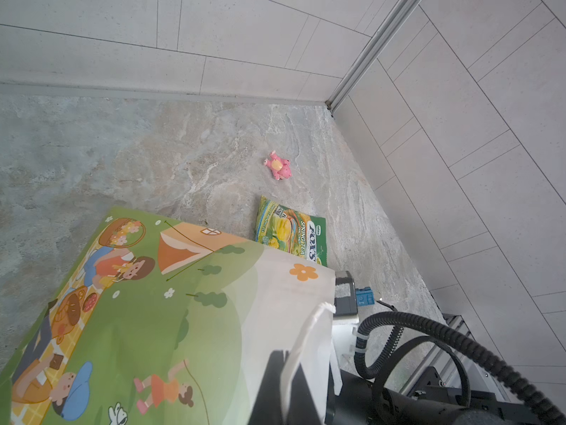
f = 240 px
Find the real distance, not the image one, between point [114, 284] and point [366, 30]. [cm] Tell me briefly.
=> The segment joining point [114, 284] and point [366, 30] has a length of 75.3 centimeters.
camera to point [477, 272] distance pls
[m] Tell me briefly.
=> Point [477, 272] has a depth from the camera of 0.603 meters.
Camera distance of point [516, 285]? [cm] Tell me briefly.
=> The depth of point [516, 285] is 54.8 centimeters.
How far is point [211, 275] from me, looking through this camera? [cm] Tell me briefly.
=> Point [211, 275] has a depth from the camera of 21.3 centimeters.
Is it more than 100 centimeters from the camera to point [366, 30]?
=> No
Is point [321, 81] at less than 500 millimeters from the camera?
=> No
